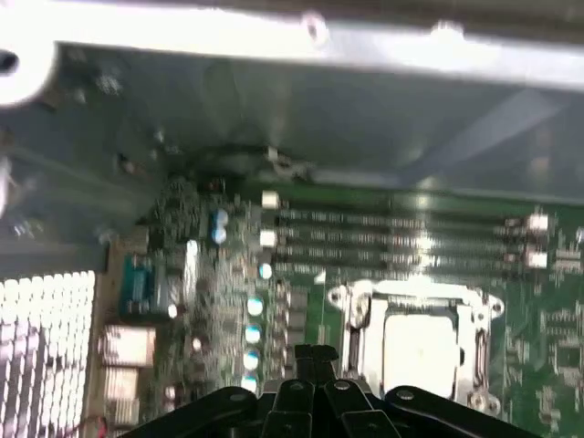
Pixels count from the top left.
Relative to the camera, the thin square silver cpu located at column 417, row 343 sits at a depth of 20 cm.
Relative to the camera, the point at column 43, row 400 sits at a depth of 13 cm.
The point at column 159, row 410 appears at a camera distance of 19 cm.
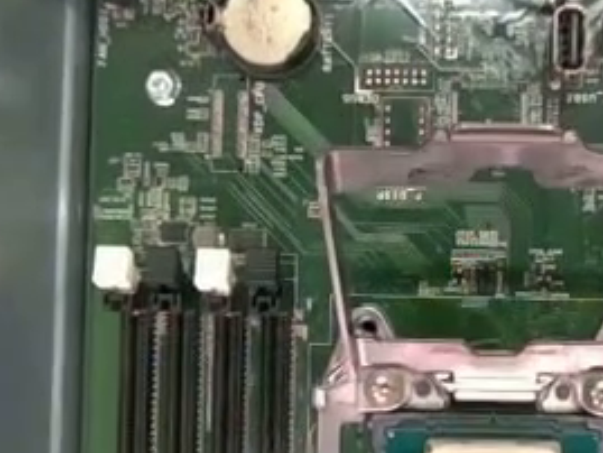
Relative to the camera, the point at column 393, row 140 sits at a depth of 20 cm.
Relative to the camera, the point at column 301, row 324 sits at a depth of 20 cm.
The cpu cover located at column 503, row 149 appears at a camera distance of 14 cm.
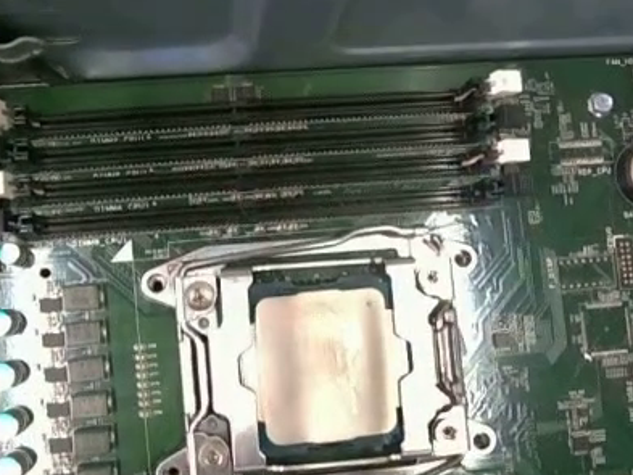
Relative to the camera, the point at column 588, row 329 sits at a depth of 21 cm.
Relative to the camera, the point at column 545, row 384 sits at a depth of 20 cm.
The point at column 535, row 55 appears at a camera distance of 22 cm.
